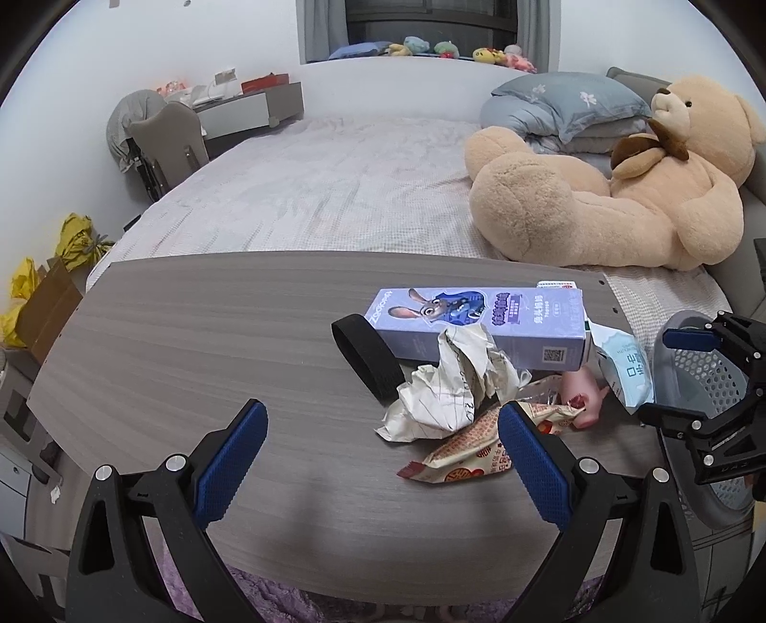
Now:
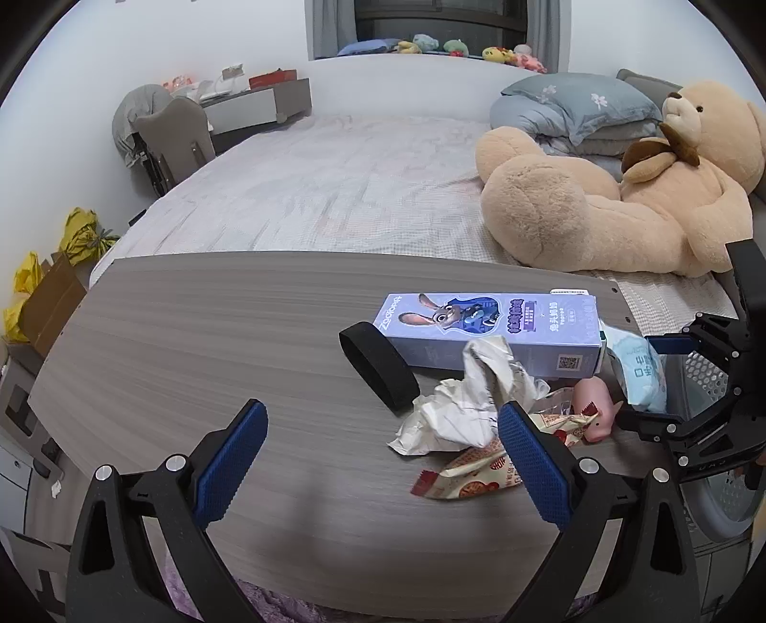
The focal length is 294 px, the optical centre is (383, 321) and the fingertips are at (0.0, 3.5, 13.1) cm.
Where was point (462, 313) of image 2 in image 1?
[448, 306]
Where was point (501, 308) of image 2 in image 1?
[487, 301]
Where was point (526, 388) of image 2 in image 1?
[509, 376]
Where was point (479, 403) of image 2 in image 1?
[455, 389]
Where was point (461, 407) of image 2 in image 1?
[436, 391]
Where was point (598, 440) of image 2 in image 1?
[586, 426]
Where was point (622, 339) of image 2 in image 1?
[611, 336]
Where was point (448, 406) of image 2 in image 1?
[423, 390]
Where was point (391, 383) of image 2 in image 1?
[378, 372]
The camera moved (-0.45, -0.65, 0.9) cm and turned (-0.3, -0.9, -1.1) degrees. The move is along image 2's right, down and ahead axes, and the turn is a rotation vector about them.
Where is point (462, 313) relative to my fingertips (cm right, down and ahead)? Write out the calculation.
In image 1: (448, 306)
Lens distortion: small
With the camera's turn undone = (448, 306) rotated by (0.3, 0.9, 1.1) degrees = (453, 306)
Shift in x = 453 - 462 = -9 px, too small to triangulate
Depth: about 18.3 cm
Right of the camera = (x - centre x) * depth / focal length = (462 - 383) * 18.3 / 294 = 4.9 cm
Down from the camera = (y - centre y) * depth / focal length = (313 - 321) * 18.3 / 294 = -0.5 cm
From the fingertips = (right, down, depth) - fingertips = (4.9, -0.5, 18.3) - (0.0, 3.5, 13.1) = (4.9, -4.0, 5.2) cm
Is that point where the fingertips would close? no
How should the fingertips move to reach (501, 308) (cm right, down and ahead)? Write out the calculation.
In image 1: (487, 301)
Lens distortion: too large to triangulate
Depth: about 17.3 cm
Right of the camera: about 7.4 cm
Down from the camera: about -0.8 cm
From the fingertips = (right, down, depth) - fingertips = (7.4, -0.8, 17.3) - (0.0, 3.5, 13.1) = (7.4, -4.3, 4.2) cm
Is that point where the fingertips would close? no
